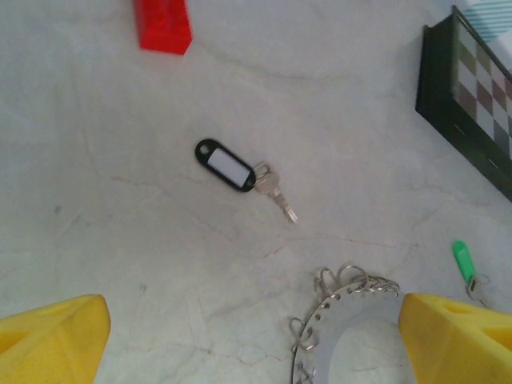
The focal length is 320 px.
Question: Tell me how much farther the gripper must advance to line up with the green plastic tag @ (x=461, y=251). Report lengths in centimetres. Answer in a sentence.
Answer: Ignoring sideways offset, the green plastic tag @ (x=461, y=251) is ahead of the fingertips along the gripper's pointing direction by 21.5 centimetres.

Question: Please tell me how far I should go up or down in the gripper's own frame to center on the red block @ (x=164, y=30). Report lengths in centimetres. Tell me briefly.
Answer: You'd move 7.9 centimetres up.

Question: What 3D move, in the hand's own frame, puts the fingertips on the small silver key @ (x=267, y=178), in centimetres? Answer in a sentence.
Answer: You'd move 1.2 centimetres to the right, 2.1 centimetres down and 14.9 centimetres forward.

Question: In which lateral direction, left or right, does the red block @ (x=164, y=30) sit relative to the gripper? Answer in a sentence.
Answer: In this image, the red block @ (x=164, y=30) sits on the gripper's left.

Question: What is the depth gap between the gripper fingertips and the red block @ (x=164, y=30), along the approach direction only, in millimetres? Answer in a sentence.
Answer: The forward distance from the fingertips along the gripper's pointing direction to the red block @ (x=164, y=30) is 160 millimetres.

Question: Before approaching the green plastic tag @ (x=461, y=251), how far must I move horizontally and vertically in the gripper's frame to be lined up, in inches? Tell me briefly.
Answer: You'd move 9.2 inches to the right and 5.5 inches down.

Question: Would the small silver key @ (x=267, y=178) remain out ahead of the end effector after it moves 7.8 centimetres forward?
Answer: Yes.

